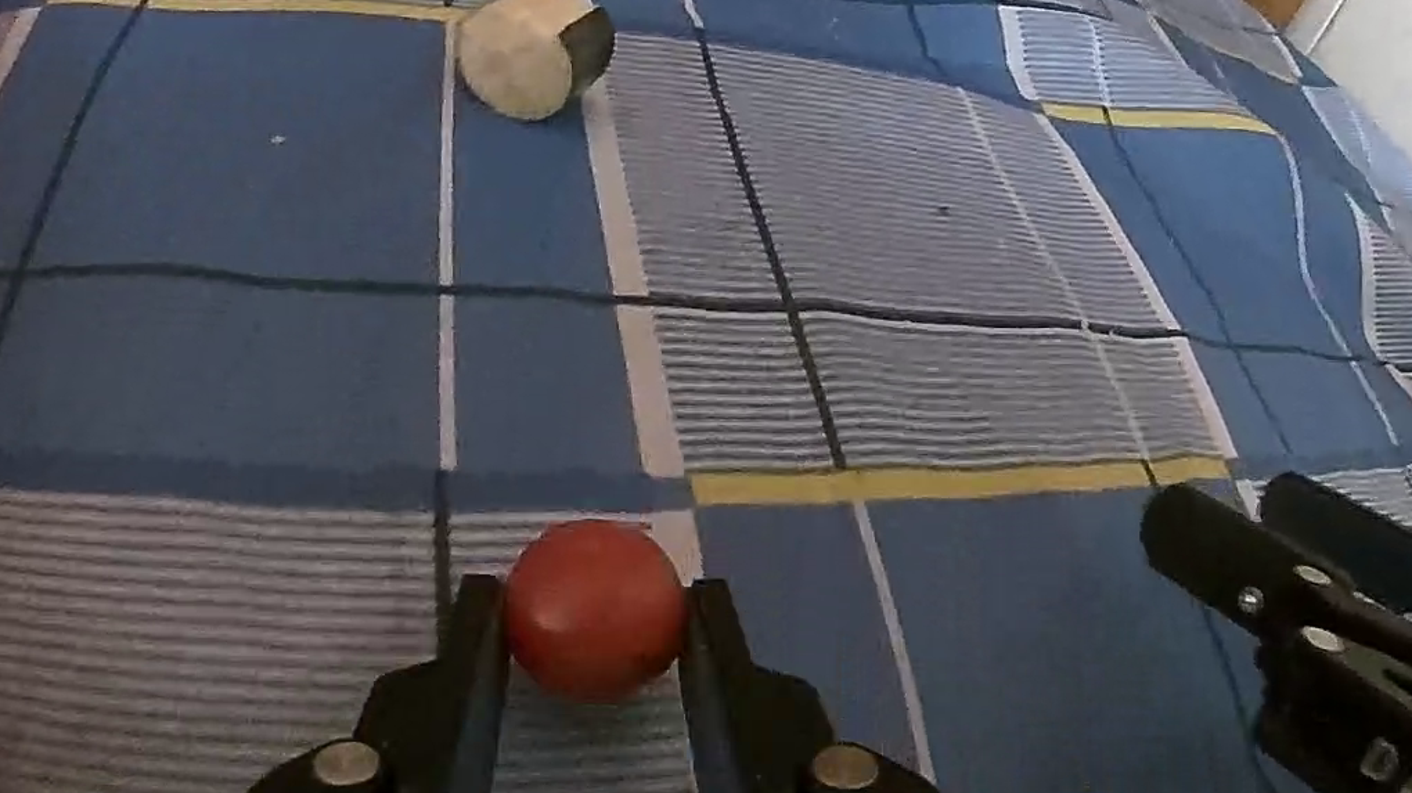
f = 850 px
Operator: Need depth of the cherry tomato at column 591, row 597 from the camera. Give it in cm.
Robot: Around 10.6 cm.
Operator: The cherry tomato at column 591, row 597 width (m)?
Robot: Just about 0.024 m.
